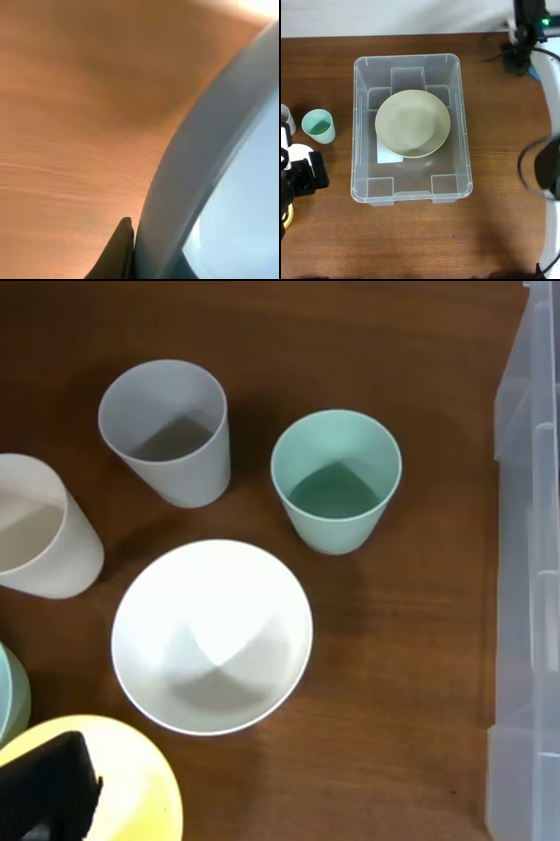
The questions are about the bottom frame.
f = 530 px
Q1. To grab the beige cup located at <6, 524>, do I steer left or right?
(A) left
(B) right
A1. A

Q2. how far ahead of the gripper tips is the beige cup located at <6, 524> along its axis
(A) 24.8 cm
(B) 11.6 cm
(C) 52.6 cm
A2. A

